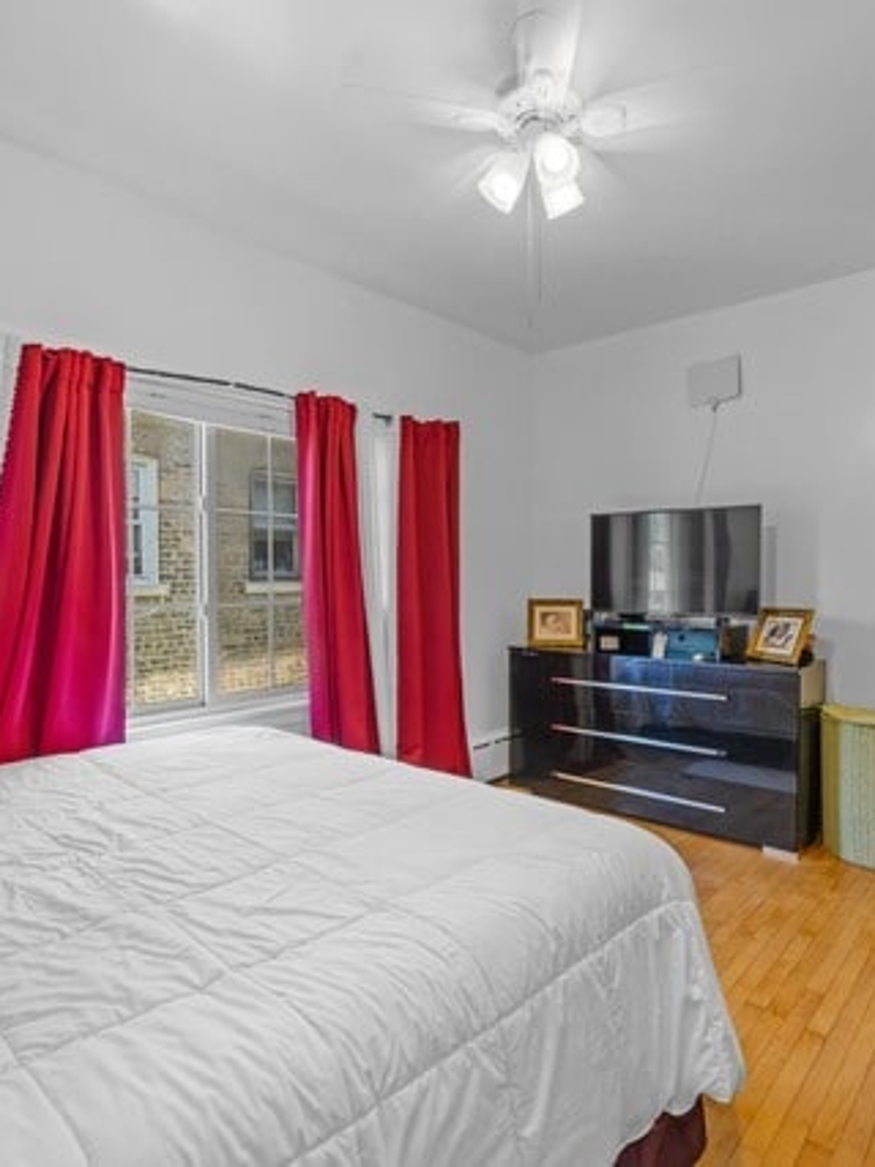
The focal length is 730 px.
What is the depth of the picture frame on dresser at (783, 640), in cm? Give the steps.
Endpoints: (748, 636), (813, 636)
Physical size ≈ 28.7 cm
Size in pixels = 813 − 748 = 65 px
Distance = focal length × physical size ÷ size in pixels = 730 × 28.7 ÷ 65 = 322.3 cm
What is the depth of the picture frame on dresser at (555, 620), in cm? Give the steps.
Endpoints: (526, 623), (585, 623)
Physical size ≈ 31.0 cm
Size in pixels = 585 − 526 = 59 px
Distance = focal length × physical size ÷ size in pixels = 730 × 31.0 ÷ 59 = 383.6 cm
